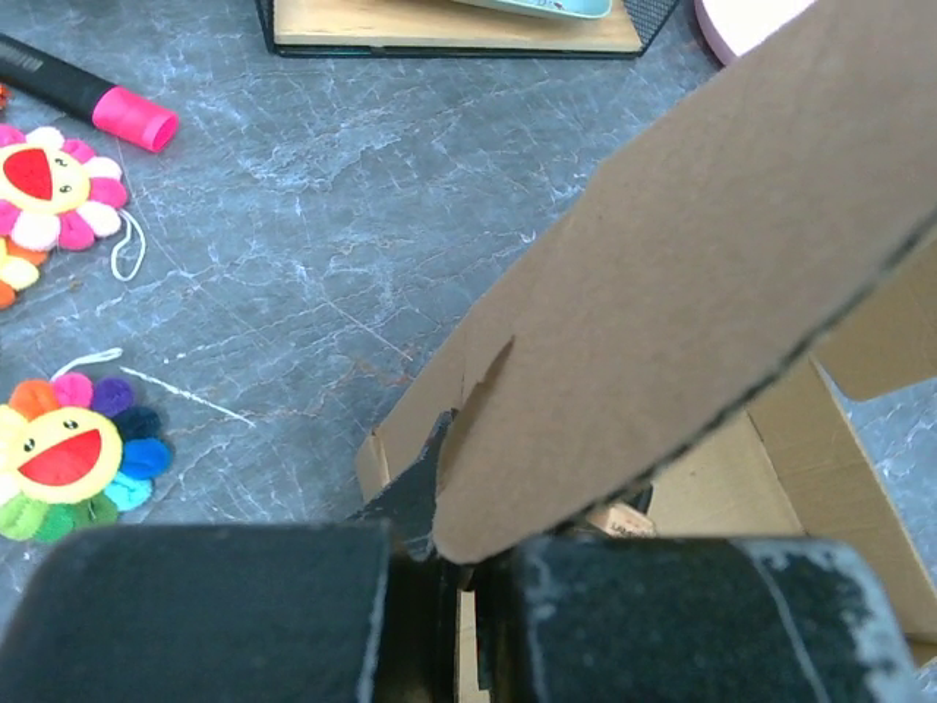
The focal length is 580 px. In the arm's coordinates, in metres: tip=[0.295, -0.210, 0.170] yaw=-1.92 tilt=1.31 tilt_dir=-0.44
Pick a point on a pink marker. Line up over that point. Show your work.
Pink marker: at (60, 84)
Going straight down, the gripper lands at: (378, 514)
Error right in the picture ~ -0.184 m
Error up in the picture ~ 0.208 m
Picture right, in the arm's axes = (cos(yaw), sin(yaw)) = (cos(-1.92), sin(-1.92)) = (-0.342, -0.940)
Picture up, in the arm's axes = (-sin(yaw), cos(yaw)) = (0.940, -0.342)
Move = error right * picture right + error up * picture up = -0.184 * (-0.342, -0.940) + 0.208 * (0.940, -0.342) = (0.258, 0.102) m
New position = tip + move = (0.295, -0.210) + (0.258, 0.102) = (0.553, -0.108) m
Length of the move = sqrt(0.258**2 + 0.102**2) = 0.277 m
Already lined up (within 0.02 m)? 0.277 >= 0.02, so no
